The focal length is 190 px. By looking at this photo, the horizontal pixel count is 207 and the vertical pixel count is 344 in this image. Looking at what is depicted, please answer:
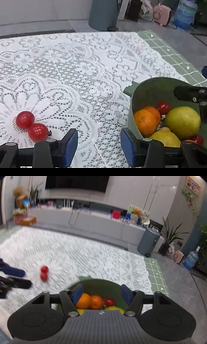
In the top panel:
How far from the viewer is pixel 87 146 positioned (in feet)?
0.941

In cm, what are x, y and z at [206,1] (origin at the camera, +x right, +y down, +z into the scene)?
(149.9, -120.4, 220.1)

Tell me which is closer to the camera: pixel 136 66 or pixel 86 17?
pixel 136 66

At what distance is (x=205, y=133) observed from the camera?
0.322 meters

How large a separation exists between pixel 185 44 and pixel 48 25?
1409 millimetres

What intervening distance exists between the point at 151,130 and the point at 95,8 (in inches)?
56.41

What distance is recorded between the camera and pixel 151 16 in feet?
6.747

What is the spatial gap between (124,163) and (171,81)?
7.00 inches

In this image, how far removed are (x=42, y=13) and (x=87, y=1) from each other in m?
0.417

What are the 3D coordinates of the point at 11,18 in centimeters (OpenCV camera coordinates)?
(-75.8, -54.7, 132.7)

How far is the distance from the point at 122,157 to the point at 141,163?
19.9 centimetres

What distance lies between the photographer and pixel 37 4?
1.368 meters

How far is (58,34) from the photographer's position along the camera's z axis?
0.537 metres

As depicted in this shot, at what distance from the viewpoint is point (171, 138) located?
257 millimetres

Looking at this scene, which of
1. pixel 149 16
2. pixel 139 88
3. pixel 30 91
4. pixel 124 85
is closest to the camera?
pixel 139 88

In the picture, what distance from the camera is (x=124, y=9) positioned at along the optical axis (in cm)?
181.0

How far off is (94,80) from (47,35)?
230 millimetres

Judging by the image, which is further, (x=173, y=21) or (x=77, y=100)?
(x=173, y=21)

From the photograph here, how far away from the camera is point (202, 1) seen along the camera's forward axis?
7.180 ft

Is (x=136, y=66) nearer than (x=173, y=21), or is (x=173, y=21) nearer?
(x=136, y=66)

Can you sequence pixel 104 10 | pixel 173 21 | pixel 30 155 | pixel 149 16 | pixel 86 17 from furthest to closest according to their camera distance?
pixel 173 21 > pixel 149 16 > pixel 86 17 > pixel 104 10 > pixel 30 155

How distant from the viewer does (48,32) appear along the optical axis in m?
1.385

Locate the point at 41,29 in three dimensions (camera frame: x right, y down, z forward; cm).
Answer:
(-49.4, -43.9, 139.3)
